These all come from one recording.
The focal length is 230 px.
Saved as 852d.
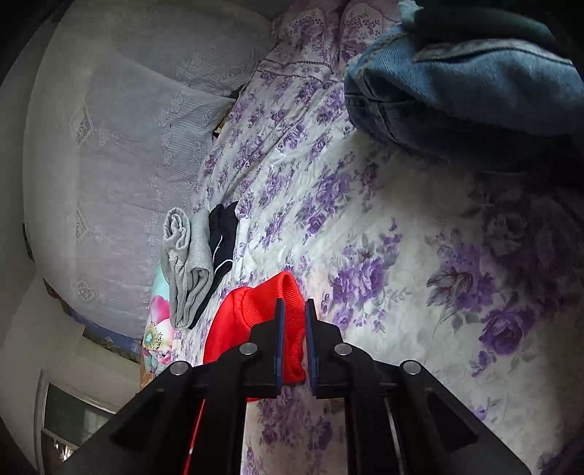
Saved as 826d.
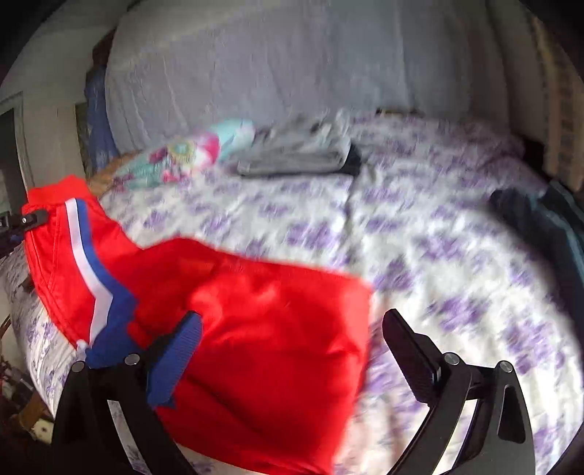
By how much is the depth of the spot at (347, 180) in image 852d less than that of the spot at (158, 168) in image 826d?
367 millimeters

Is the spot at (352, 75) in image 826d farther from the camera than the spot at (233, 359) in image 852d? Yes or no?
yes

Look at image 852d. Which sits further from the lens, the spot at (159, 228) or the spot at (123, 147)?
the spot at (159, 228)

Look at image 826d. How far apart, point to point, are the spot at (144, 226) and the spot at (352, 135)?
590 millimeters

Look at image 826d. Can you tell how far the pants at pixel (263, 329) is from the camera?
143 millimeters

